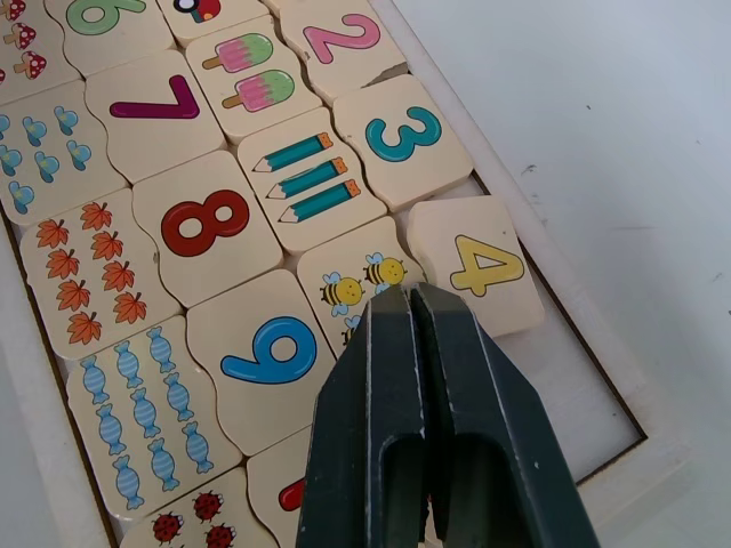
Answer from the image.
How much distance separates the camera from the spot at 224,428 (mm)? -> 96 mm or so.
need distance the spot at 224,428 to the spot at 133,95
I need it in mm. -> ~90 mm
Is the spot at 478,66 nearer to the point the photo was taken from than the spot at 163,485? -> No
Tell me the distance between the camera and the spot at 93,481. I need it in mm. -> 93 mm or so.
How far apart, point to point, are the spot at 93,481 and the spot at 515,178 (mm)? -> Roughly 124 mm.
Would you say the spot at 133,95 sits under 300 mm away from the camera? -> Yes
